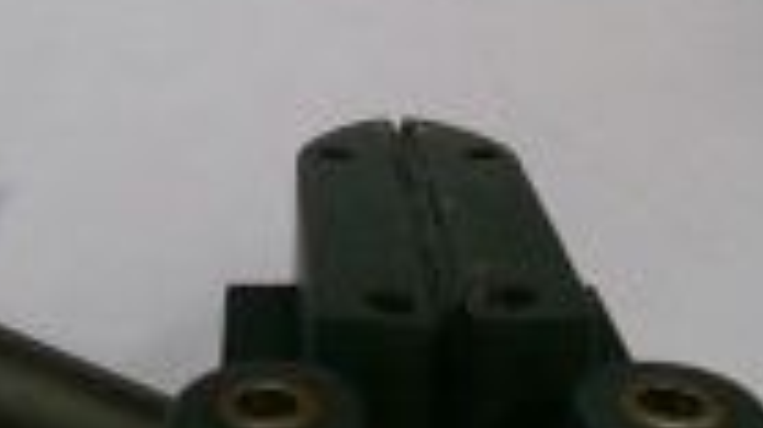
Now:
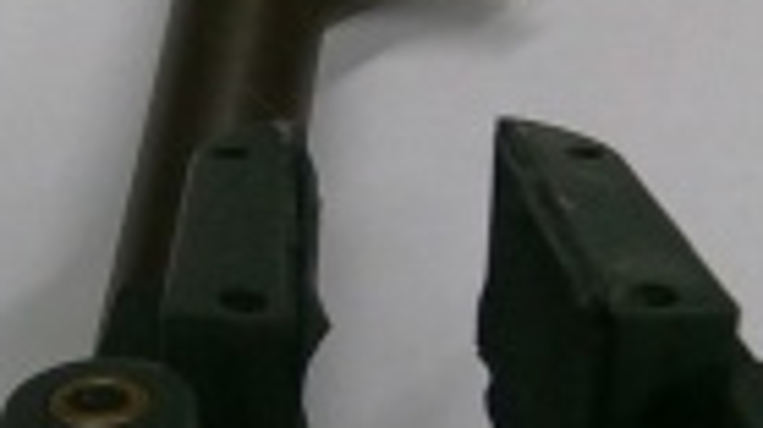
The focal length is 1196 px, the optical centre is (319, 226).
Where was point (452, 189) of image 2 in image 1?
out of view
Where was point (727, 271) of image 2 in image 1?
out of view
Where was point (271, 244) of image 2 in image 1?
on the gripper
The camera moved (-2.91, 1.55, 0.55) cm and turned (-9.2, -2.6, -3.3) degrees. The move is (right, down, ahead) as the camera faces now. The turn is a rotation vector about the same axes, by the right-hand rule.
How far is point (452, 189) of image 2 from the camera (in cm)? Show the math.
In image 1: out of view, so can't triangulate
Estimated depth ≈ 15.1 cm
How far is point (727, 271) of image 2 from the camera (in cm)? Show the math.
In image 1: out of view, so can't triangulate
Estimated depth ≈ 15.1 cm
